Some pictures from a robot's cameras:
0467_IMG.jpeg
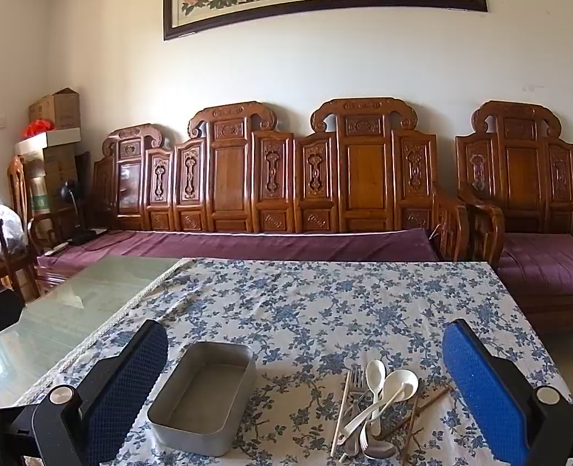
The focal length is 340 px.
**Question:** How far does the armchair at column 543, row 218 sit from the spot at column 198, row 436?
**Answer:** I get 1.71 m.

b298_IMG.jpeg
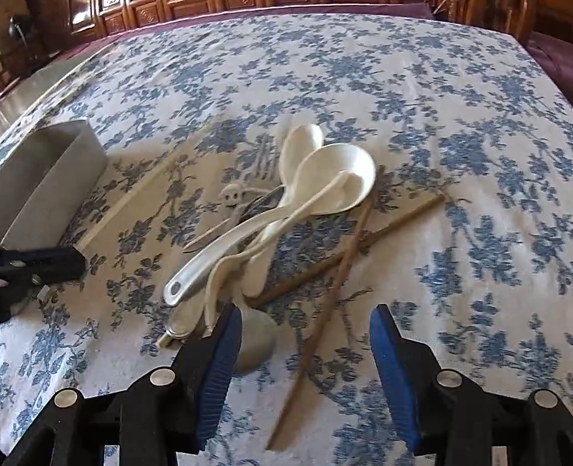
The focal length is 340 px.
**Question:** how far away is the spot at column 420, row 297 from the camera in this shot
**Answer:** 0.19 m, roughly.

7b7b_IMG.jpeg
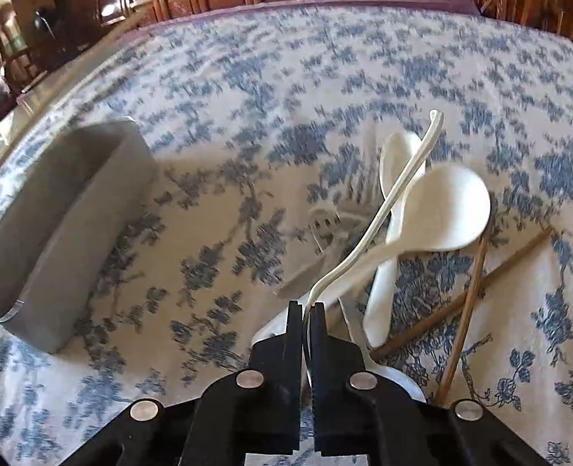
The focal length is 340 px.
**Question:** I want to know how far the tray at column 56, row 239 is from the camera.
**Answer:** That's 0.19 m.

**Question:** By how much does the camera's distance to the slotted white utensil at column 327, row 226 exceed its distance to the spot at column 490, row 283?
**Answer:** 0.05 m, approximately.

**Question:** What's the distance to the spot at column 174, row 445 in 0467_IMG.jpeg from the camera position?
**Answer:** About 0.40 m from the camera.

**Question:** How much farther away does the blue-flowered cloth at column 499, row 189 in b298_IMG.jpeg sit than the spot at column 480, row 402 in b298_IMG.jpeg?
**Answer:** About 0.17 m further away.

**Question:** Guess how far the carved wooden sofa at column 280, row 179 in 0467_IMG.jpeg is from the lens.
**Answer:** I'd estimate 1.69 m.

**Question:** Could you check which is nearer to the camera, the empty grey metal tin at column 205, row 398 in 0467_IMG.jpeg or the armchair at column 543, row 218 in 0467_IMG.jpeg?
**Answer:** The empty grey metal tin is closer.

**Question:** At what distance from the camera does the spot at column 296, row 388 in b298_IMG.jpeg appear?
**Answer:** 0.17 m, roughly.

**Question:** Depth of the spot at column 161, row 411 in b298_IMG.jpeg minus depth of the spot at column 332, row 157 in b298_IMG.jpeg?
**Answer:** My estimate is -0.18 m.

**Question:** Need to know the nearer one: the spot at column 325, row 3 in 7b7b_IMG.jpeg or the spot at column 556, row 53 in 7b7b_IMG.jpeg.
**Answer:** Should be the spot at column 556, row 53 in 7b7b_IMG.jpeg.

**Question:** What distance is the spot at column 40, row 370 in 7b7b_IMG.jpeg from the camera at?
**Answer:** 0.19 m or so.

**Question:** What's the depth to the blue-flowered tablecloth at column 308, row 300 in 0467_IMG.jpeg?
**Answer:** Depth: 0.81 m.

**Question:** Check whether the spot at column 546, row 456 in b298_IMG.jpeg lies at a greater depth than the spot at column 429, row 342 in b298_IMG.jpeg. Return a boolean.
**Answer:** false

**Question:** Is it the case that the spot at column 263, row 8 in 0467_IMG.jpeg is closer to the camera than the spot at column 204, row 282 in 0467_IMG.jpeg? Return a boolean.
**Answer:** false

